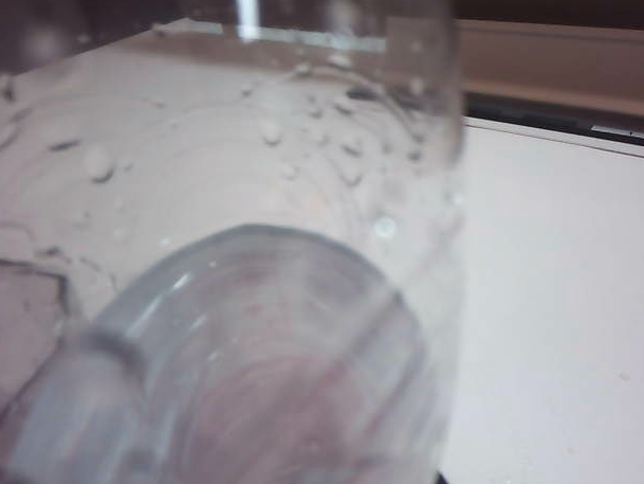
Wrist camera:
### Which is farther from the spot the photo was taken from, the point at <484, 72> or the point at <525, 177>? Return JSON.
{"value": "point at <484, 72>"}

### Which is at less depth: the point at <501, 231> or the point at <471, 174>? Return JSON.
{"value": "point at <501, 231>"}

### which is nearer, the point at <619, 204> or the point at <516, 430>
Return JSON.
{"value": "point at <516, 430>"}

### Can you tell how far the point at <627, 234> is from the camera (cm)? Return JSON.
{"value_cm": 27.5}

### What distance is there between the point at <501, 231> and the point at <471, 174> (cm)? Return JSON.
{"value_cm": 7.3}

